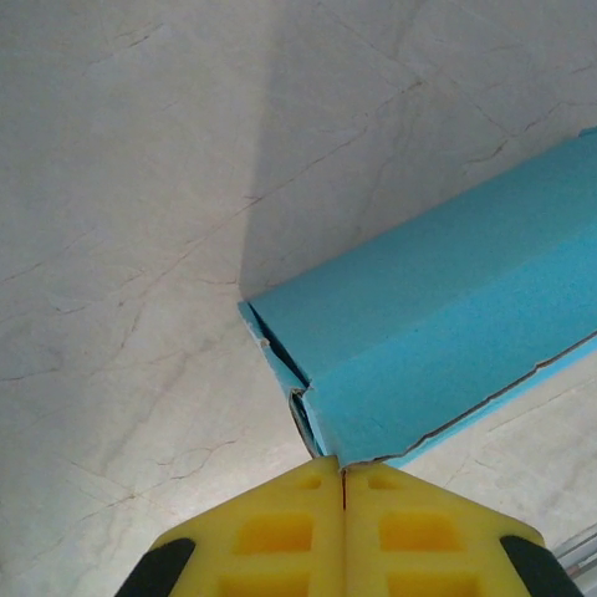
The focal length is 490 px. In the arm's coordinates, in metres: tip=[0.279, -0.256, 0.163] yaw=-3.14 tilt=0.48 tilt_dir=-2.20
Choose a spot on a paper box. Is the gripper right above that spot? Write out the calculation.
Paper box: at (520, 297)
Spot straight below the gripper: (253, 353)
Offset right in the picture ≈ 0.047 m
Offset up in the picture ≈ 0.033 m
Picture right, in the arm's axes = (cos(yaw), sin(yaw)) = (cos(-3.14), sin(-3.14)) = (-1.000, -0.002)
Picture up, in the arm's axes = (-sin(yaw), cos(yaw)) = (0.002, -1.000)
Move = offset right · picture right + offset up · picture up = 0.047 · (-1.000, -0.002) + 0.033 · (0.002, -1.000) = (-0.047, -0.033) m
New position = tip + move = (0.279, -0.256) + (-0.047, -0.033) = (0.232, -0.289) m
Distance to move = √((-0.047)² + (-0.033)²) = 0.057 m
Lined up (within 0.02 m)? 0.057 ≥ 0.02, so no
